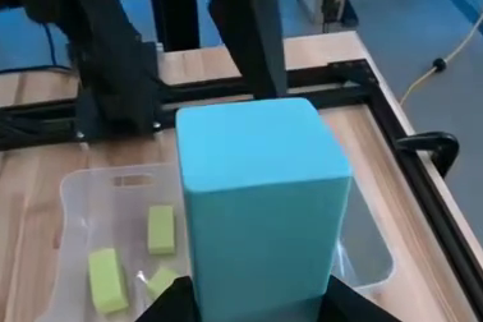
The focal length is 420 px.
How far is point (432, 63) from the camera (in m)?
2.043
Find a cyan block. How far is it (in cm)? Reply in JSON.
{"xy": [265, 169], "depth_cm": 7.4}
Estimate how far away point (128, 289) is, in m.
0.466
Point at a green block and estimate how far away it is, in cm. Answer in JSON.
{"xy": [109, 298], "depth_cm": 42.3}
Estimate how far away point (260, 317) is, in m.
0.096
